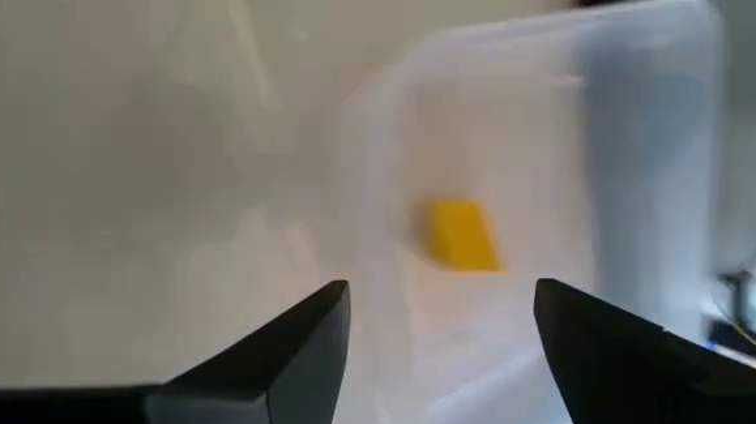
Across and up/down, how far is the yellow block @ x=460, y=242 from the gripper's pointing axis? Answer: You'd move 21 mm right and 27 mm down.
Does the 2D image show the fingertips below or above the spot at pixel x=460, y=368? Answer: In the 2D image, the fingertips are above the spot at pixel x=460, y=368.
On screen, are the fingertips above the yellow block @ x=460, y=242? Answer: No.
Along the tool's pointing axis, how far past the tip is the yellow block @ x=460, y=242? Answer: Roughly 115 mm.
